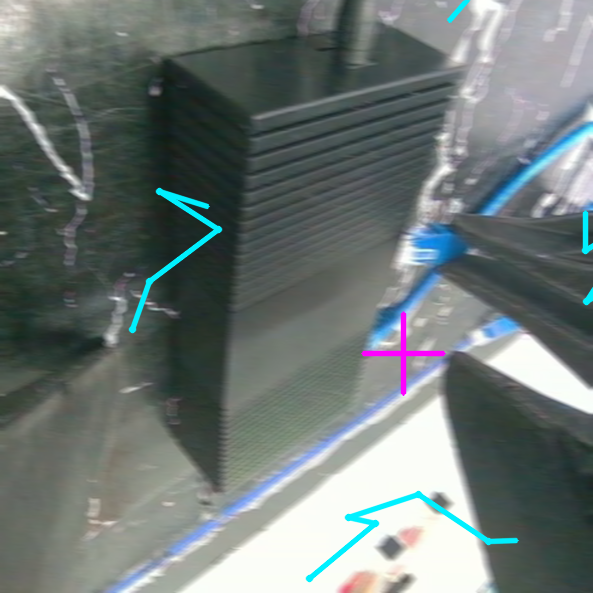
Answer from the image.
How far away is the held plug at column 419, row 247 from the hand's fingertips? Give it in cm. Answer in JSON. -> {"answer_cm": 7.2}
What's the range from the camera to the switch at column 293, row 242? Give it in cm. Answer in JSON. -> {"answer_cm": 12.6}
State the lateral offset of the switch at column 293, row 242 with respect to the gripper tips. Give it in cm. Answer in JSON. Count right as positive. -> {"right_cm": 0.4}
